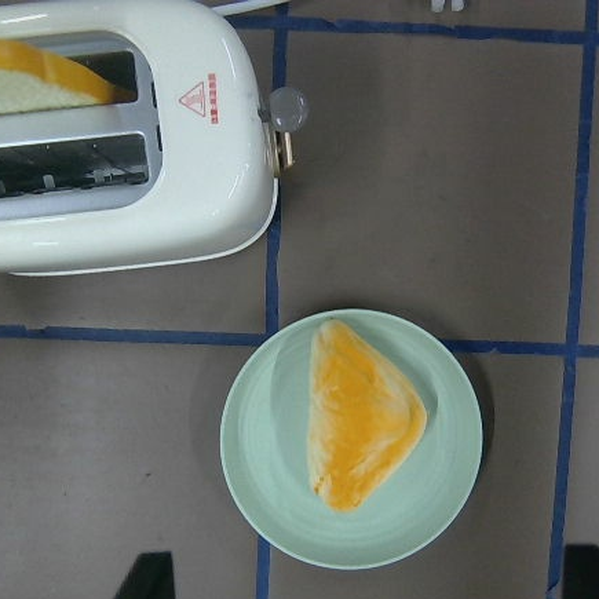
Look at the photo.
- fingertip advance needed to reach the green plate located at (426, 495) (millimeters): 334
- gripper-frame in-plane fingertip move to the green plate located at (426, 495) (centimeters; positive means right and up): 7.3, -10.3
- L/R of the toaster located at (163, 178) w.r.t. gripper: left
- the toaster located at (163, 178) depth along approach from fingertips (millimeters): 183
